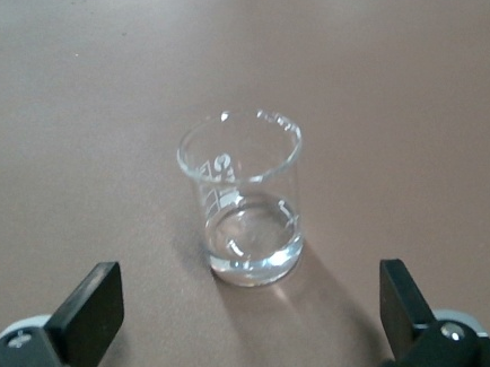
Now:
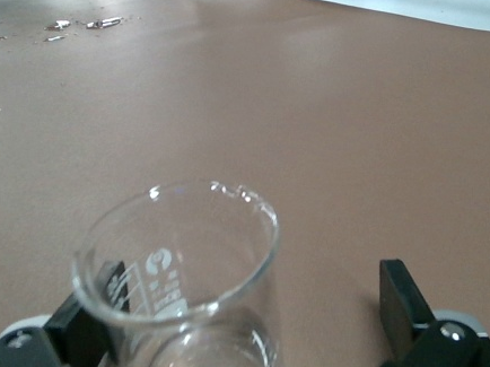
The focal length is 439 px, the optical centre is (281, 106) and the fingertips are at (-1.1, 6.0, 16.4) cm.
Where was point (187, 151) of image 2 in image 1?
[233, 92]
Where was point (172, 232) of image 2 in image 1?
[230, 143]
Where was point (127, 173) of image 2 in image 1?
[182, 111]
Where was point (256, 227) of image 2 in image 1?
[287, 142]
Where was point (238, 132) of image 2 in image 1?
[274, 77]
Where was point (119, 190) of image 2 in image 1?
[179, 122]
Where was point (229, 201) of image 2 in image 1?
[269, 125]
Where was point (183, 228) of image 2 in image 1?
[238, 141]
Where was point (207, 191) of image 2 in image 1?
[254, 117]
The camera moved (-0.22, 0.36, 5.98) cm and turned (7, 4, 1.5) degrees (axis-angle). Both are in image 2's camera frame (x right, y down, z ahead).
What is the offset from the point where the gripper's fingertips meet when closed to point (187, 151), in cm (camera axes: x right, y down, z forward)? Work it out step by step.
In image 1: (233, 92)
Lens distortion: small
Without the rotation = (233, 92) rotated by (-7, -4, -1.5) degrees = (202, 148)
Shift in x = 202 − 187 = 15 px
Pixels from centre = 202 − 281 = -79 px
Depth = (focal length × move right − pixels from centre × move ahead) / shift = (439 × (-0.22) − (-79) × 5.98) / 15 = (-96.58 − (-472.42)) / 15 = 375.84 / 15 = 25.1 cm
Right of the camera = (x − centre x) × depth / focal length = (187 − 281) × 25.1 / 439 = -5.4 cm
Down from the camera = (y − centre y) × depth / focal length = (151 − 106) × 25.1 / 439 = 2.6 cm
Offset = (right, down, depth) − fingertips = (-5.4, 2.6, 25.1) − (-1.1, 6.0, 16.4) = (-4.3, -3.4, 8.7) cm
Between the fingers? no
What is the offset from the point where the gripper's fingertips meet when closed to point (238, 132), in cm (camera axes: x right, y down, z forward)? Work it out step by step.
In image 1: (274, 77)
Lens distortion: small
Without the rotation = (274, 77) rotated by (-7, -4, -1.5) degrees = (243, 131)
Shift in x = 243 − 238 = 5 px, too small to triangulate
Depth by eye ≈ 27.6 cm
Right of the camera = (x − centre x) × depth / focal length = (238 − 281) × 27.6 / 439 = -2.7 cm
Down from the camera = (y − centre y) × depth / focal length = (132 − 106) × 27.6 / 439 = 1.6 cm
Offset = (right, down, depth) − fingertips = (-2.7, 1.6, 27.6) − (-1.1, 6.0, 16.4) = (-1.6, -4.4, 11.2) cm
Between the fingers? no
